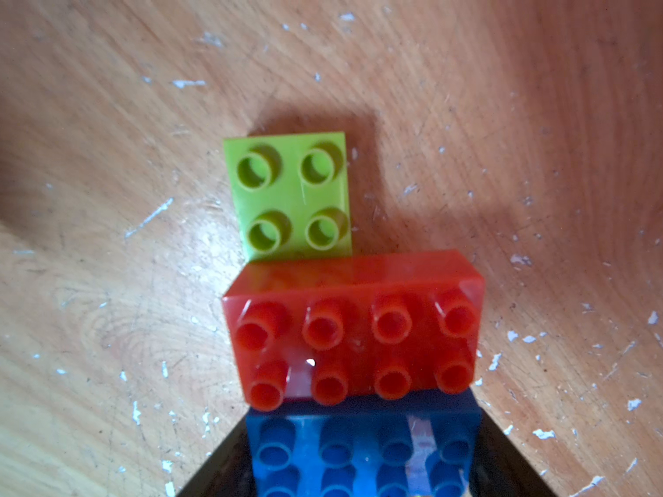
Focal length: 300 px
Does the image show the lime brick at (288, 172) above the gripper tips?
Yes

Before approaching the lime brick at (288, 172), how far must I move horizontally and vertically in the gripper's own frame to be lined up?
2.2 centimetres to the left, 7.1 centimetres up

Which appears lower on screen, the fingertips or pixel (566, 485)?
Pixel (566, 485)

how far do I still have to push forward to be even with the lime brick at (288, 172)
1.9 centimetres

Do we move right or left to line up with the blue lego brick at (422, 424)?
Right

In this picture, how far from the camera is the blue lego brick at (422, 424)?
8.0 centimetres

